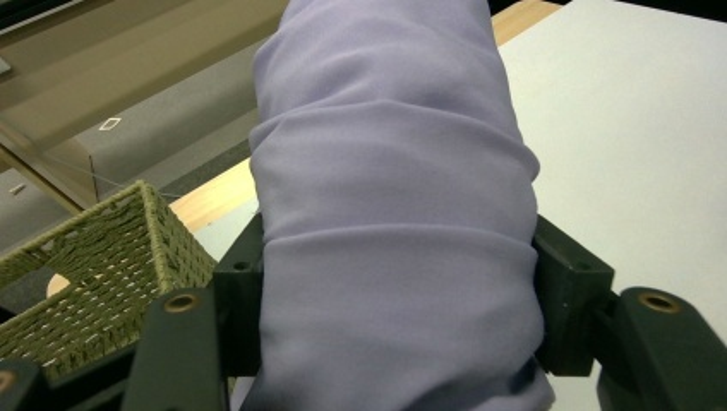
Does pixel (x=129, y=291) fall at a range of less than 60 centimeters from the camera?
yes
Would you say pixel (x=256, y=113) is behind pixel (x=268, y=24), depth-wise, from the camera's view?
yes
What is the direct line distance between pixel (x=117, y=24) and pixel (x=129, y=291)?
130.3 centimeters
does the camera sit more than 3.2 centimeters from pixel (x=708, y=387)
yes
From this vantage point, how far off is pixel (x=117, y=24)?
124.0 centimeters
How far does pixel (x=256, y=113) sit from pixel (x=410, y=139)?
187.8 centimeters
is the camera less than 3.3 centimeters away from pixel (x=270, y=273)
no
Distance between pixel (x=268, y=24) and pixel (x=708, y=387) please
173.8 centimeters
